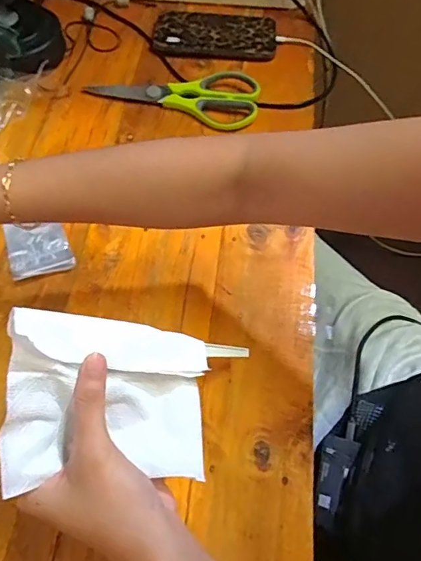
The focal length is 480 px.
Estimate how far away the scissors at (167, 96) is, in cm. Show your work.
Edges: (83, 91), (260, 91)
Actual size across the line of sight ≈ 20.5 cm
Size in the image = 260 - 83 = 177 px
Distance = focal length * actual size / size in the image = 480 * 20.5 / 177 = 55.6 cm
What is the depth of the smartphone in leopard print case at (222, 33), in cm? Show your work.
Edges: (152, 32), (276, 40)
Actual size across the line of sight ≈ 15.7 cm
Size in the image = sqrt((276 - 152)^2 + (40 - 32)^2) = 124 px
Distance = focal length * actual size / size in the image = 480 * 15.7 / 124 = 60.8 cm
